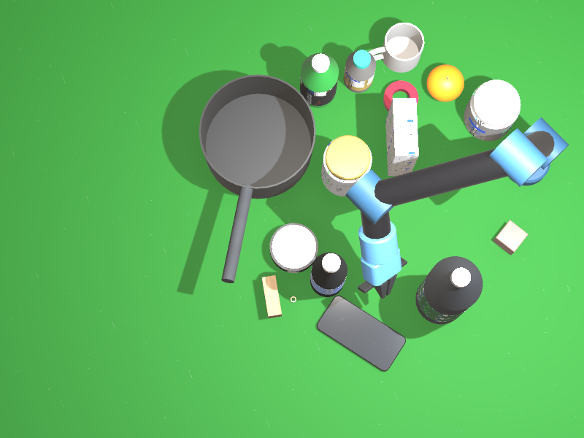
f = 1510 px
### Distance from the jar seen at <344, 163> to the bottle seen at <319, 79>? (Unit: feet) Tell me briefly.
Approximately 0.5 ft.

### How far off is the jar seen at <344, 163> from whoever took this picture? (Unit: feet) Answer in a sentence.
The depth is 8.3 ft.

### What is the distance between the camera and the bottle seen at <319, 79>? (Unit: feet) Tell me briefly.
Somewhere near 8.4 ft.

### What is the depth value of point <222, 65>? (Unit: feet) Tell me briefly.
Close to 8.9 ft.

### Point <314, 80> — depth? (Unit: feet) Tell me briefly.
8.4 ft.

### Point <447, 185> closer than 3 ft to the lens? Yes or no?
No.

### Is point <401, 276> less than 5 ft out from the lens? Yes or no?
No.

